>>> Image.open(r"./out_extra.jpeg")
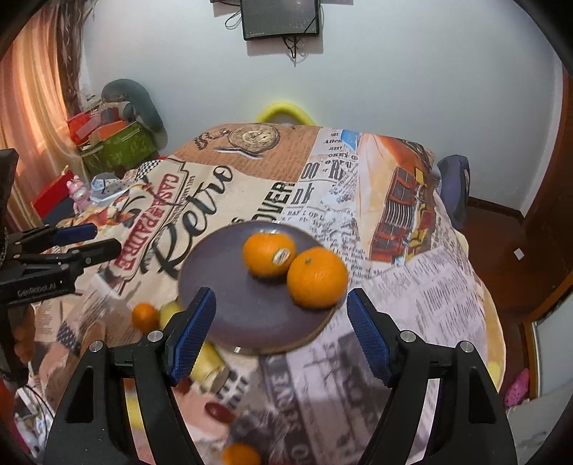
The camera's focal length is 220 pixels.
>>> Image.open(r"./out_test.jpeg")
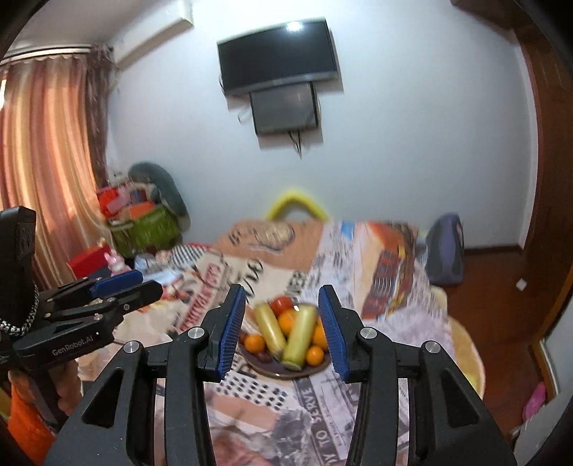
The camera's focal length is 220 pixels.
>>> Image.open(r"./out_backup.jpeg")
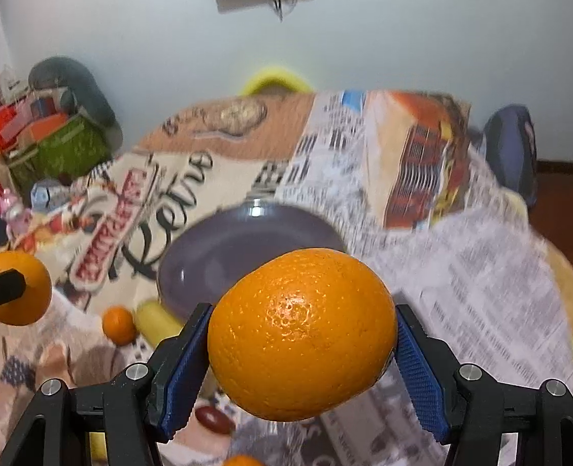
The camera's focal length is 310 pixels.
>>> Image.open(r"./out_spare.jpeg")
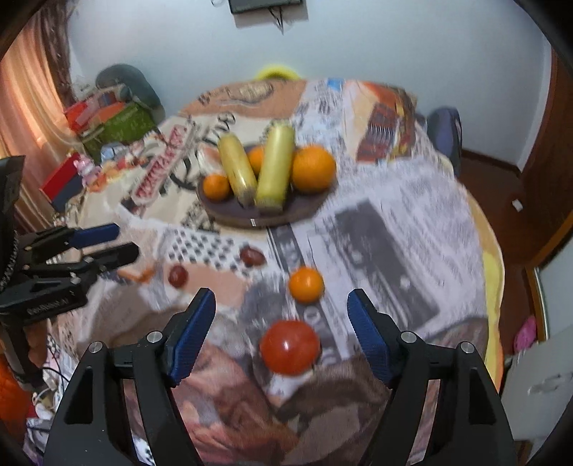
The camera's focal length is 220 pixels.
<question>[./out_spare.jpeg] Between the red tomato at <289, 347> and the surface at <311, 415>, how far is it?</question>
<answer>6.8 cm</answer>
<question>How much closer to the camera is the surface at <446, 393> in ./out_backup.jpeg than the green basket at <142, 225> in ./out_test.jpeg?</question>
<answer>130.7 cm</answer>
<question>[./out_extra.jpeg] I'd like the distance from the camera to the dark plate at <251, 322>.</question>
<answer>22.8 cm</answer>
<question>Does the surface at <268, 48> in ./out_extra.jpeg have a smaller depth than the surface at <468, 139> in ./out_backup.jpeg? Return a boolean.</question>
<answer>false</answer>
